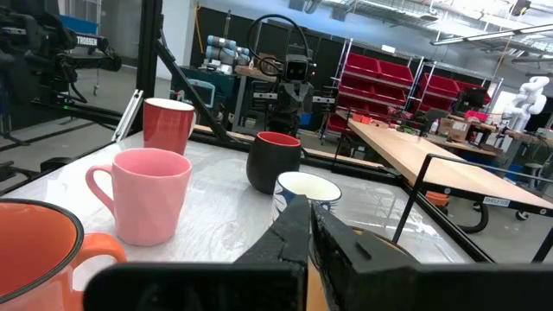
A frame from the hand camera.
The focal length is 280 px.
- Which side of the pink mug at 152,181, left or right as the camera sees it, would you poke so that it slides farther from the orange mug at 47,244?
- left
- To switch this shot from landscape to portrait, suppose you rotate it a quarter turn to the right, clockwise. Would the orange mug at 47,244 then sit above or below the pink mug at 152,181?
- above
